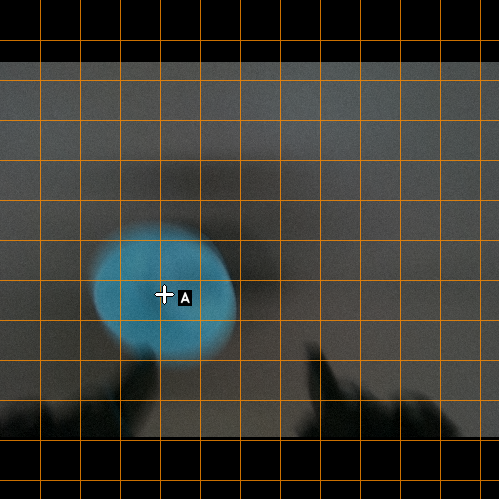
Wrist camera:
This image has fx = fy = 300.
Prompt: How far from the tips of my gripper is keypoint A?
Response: 16.1 centimeters

